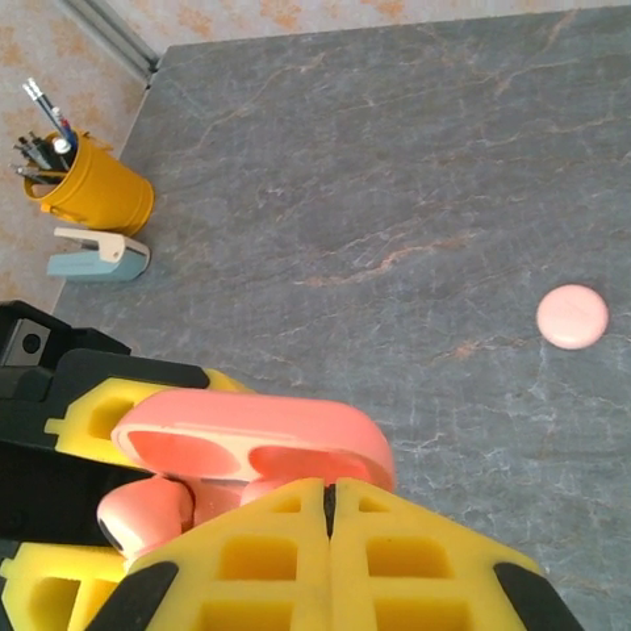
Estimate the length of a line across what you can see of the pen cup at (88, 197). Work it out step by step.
Actual size ≈ 9.2 cm
Edges: (68, 220), (120, 163)
Size in pixels = √((120 − 68)² + (220 − 163)²) = 77 px
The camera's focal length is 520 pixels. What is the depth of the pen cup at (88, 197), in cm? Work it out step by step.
Distance = focal length × actual size / size in pixels = 520 × 9.2 / 77 = 62.1 cm
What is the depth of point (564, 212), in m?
0.426
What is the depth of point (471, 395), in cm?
41.4
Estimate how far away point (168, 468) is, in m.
0.114
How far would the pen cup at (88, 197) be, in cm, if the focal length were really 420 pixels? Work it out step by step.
Distance = focal length × actual size / size in pixels = 420 × 9.2 / 77 = 50.2 cm
